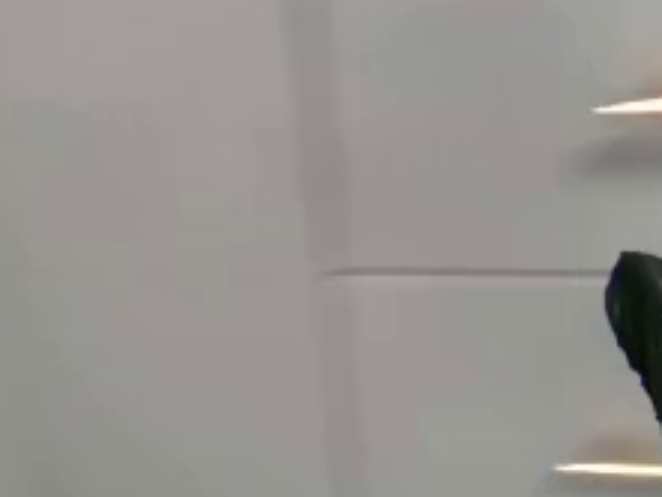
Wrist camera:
Between the point at (70, 270) and the point at (627, 121), the one that lies farther from the camera is the point at (70, 270).
Along the camera's viewing axis, the point at (561, 184) is 49.2 centimetres out.
Ranking the point at (579, 387) and the point at (378, 100) by depth, the farther comes out as the point at (579, 387).
